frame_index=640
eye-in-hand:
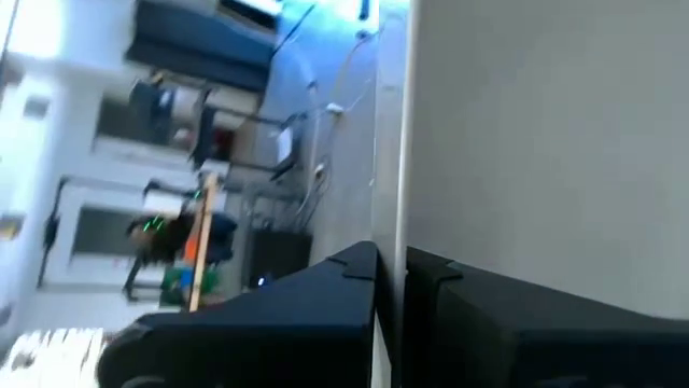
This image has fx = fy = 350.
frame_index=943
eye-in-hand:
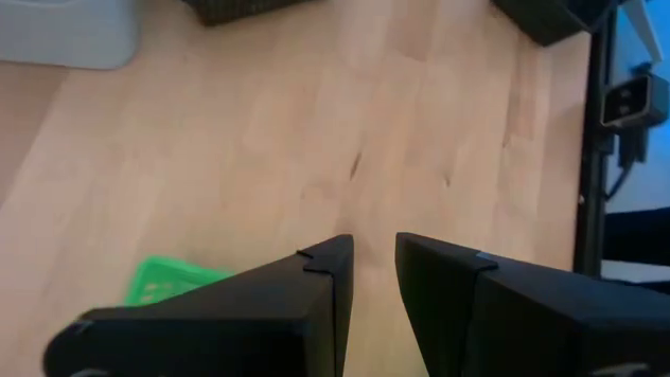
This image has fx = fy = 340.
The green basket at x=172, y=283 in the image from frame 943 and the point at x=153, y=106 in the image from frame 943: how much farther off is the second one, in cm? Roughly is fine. 4 cm
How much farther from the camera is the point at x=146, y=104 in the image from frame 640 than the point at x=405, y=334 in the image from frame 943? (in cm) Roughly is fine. 276 cm
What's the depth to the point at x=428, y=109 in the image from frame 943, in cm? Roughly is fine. 33 cm
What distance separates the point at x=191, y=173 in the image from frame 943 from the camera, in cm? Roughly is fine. 27 cm
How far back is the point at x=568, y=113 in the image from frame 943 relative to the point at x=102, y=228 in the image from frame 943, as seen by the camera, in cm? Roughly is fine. 11 cm
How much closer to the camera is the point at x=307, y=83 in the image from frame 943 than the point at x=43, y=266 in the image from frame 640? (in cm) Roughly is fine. 281 cm
